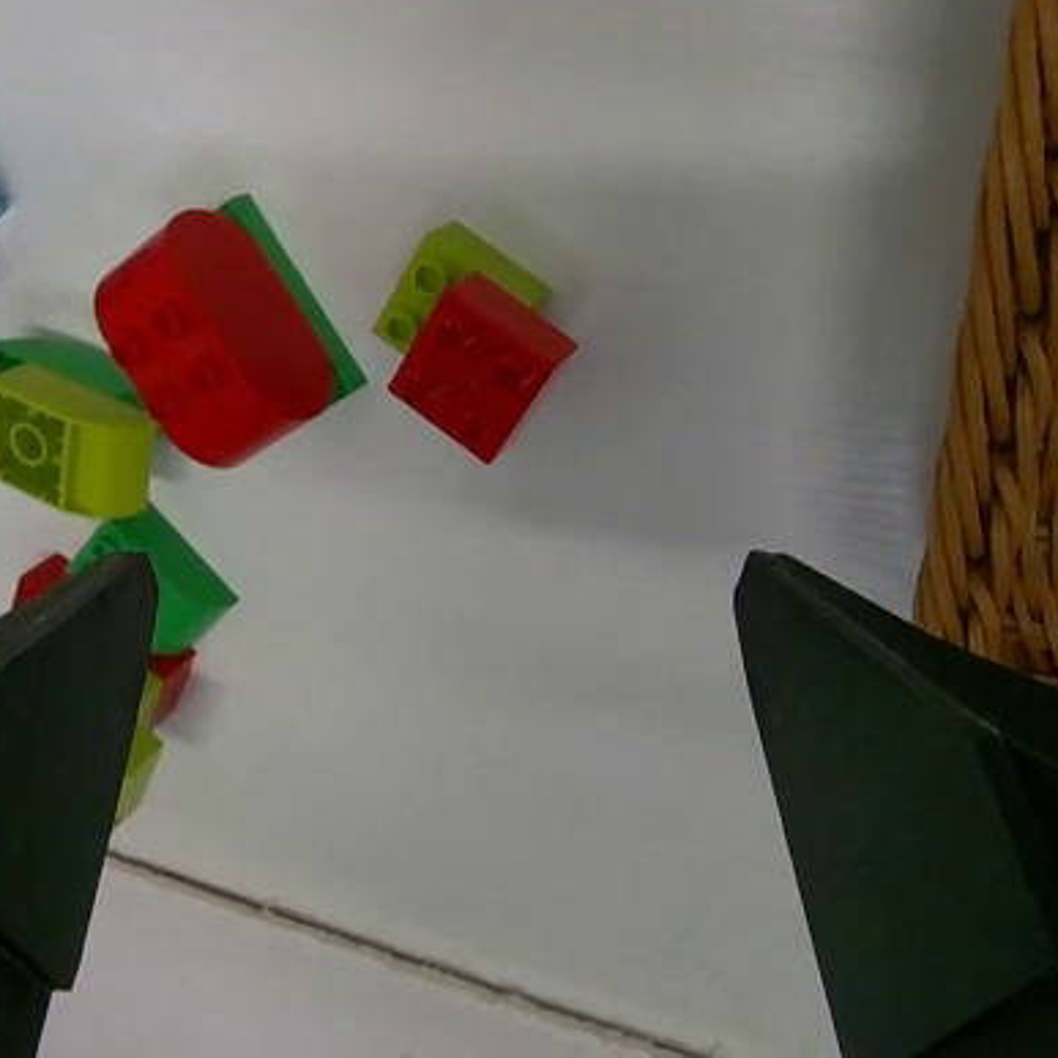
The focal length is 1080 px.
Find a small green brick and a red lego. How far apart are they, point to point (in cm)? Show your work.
Small green brick: at (452, 252), depth ≈ 26.5 cm
Red lego: at (482, 359), depth ≈ 24.7 cm
Difference across the image ≈ 2.8 cm
Depth difference = 26.5 - 24.7 = 1.8 cm
Total distance = √(difference across the image² + depth difference²) = √(2.8² + 1.8²) = 3.3 cm
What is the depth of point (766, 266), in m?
0.253
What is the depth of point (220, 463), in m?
0.283
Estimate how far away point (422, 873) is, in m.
0.361
